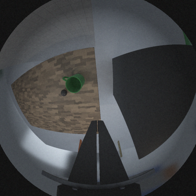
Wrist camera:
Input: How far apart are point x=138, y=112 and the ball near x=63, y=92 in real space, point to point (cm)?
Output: About 53.9 centimetres
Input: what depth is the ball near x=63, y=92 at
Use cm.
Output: About 36.7 centimetres
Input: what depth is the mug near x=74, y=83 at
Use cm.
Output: About 37.7 centimetres
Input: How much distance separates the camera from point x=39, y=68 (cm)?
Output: About 31.7 centimetres
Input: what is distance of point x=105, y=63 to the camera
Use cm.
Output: About 113.2 centimetres
